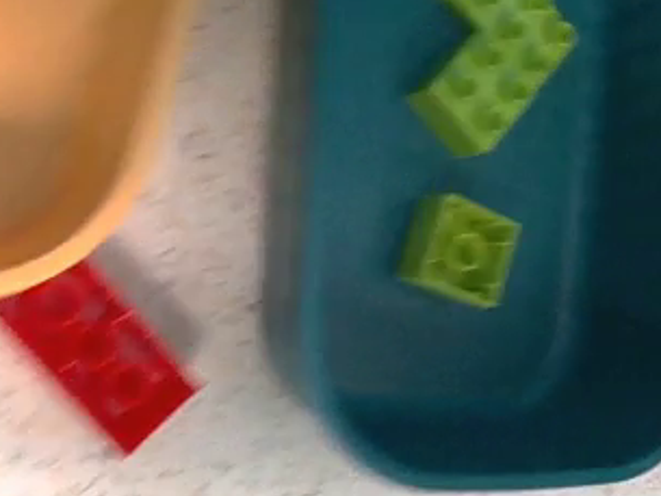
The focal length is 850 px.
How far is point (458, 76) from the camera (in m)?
0.294
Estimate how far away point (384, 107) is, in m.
0.304
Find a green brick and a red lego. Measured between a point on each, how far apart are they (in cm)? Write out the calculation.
Green brick: pixel (460, 245), depth ≈ 29.9 cm
Red lego: pixel (70, 321), depth ≈ 24.4 cm
Gap across the image ≈ 12.5 cm
Depth gap = 29.9 − 24.4 = 5.5 cm
Total distance = √(gap across the image² + depth gap²) = √(12.5² + 5.5²) = 13.7 cm
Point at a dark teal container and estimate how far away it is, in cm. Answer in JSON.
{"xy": [577, 382], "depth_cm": 32.4}
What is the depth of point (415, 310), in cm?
31.4
